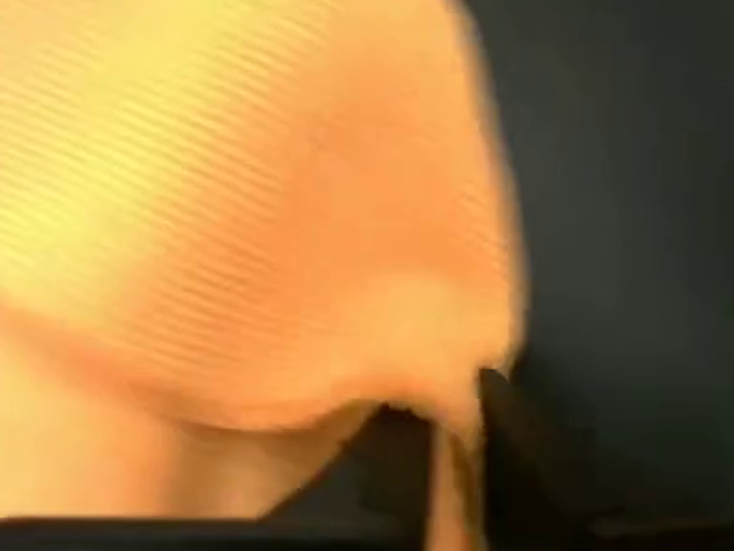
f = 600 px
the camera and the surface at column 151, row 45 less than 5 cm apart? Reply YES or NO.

NO.

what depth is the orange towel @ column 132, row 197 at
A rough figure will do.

10 cm, roughly.

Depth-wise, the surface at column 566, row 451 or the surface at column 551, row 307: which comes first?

The nearer one is the surface at column 566, row 451.

